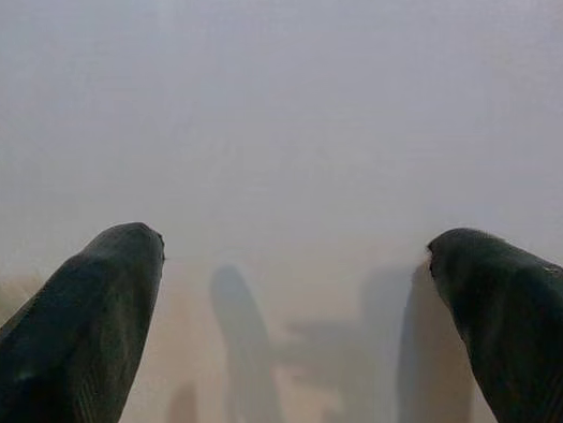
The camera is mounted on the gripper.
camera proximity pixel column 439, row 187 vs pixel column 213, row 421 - Pixel column 439, row 187.
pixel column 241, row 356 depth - 16 centimeters.
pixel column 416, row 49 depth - 11 centimeters.
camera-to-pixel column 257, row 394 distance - 16 centimeters.
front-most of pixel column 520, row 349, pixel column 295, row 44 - Pixel column 520, row 349.
